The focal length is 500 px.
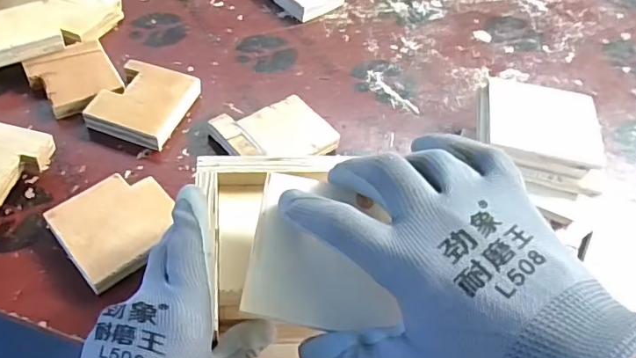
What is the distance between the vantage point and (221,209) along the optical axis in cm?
33.4

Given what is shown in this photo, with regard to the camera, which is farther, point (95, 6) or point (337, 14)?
point (337, 14)

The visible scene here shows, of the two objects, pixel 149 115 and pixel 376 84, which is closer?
pixel 149 115

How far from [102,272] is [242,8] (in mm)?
387

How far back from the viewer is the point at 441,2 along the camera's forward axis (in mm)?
669

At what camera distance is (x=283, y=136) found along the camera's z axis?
1.528ft

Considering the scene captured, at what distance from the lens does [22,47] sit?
1.561ft

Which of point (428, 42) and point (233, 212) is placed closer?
point (233, 212)

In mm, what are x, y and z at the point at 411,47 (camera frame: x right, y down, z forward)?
(101, -150, 602)

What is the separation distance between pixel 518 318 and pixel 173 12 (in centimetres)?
52.4

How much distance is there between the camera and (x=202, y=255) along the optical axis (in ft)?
0.90

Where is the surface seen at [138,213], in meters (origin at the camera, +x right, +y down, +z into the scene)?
(-0.147, 0.028, 0.392)

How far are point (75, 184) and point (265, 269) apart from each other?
0.23 metres

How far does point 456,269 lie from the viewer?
229 millimetres

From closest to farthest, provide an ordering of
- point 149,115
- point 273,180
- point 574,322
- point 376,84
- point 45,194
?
point 574,322
point 273,180
point 45,194
point 149,115
point 376,84

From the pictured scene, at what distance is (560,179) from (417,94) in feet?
0.52

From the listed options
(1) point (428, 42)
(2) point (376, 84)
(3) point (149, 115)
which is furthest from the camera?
(1) point (428, 42)

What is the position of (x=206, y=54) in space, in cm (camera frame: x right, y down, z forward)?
(-12.6, -14.0, 55.4)

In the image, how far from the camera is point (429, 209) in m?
0.25

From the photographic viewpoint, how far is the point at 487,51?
2.014ft

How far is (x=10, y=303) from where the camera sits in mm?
340

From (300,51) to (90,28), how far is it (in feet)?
0.78

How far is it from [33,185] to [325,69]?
32.0 centimetres
